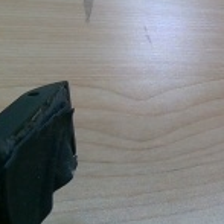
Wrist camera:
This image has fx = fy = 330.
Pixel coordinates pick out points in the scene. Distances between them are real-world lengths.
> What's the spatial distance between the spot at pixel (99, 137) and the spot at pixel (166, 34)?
approximately 3.6 inches
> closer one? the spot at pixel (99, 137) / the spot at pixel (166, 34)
the spot at pixel (99, 137)
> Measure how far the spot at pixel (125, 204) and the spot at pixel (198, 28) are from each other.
approximately 5.3 inches
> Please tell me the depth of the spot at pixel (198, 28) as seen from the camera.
approximately 8.4 inches
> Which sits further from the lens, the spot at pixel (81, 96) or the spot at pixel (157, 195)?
the spot at pixel (81, 96)
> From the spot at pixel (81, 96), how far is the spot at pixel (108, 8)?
approximately 3.3 inches
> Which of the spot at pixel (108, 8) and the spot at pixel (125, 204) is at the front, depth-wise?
the spot at pixel (125, 204)
